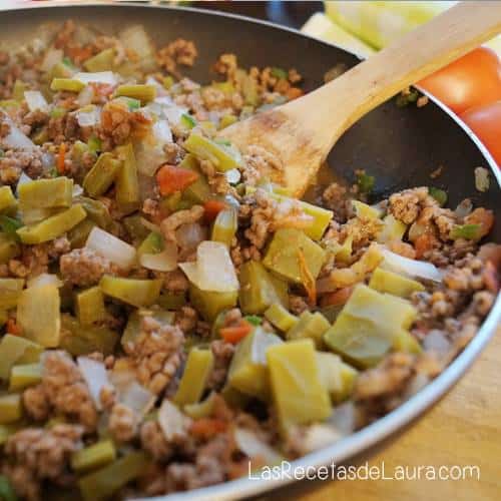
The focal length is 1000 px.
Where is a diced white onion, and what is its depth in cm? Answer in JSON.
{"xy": [410, 267], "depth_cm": 32.7}
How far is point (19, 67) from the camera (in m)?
0.42
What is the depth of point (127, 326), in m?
0.31
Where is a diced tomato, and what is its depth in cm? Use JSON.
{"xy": [174, 178], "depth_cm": 32.4}
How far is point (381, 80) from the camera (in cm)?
37.4
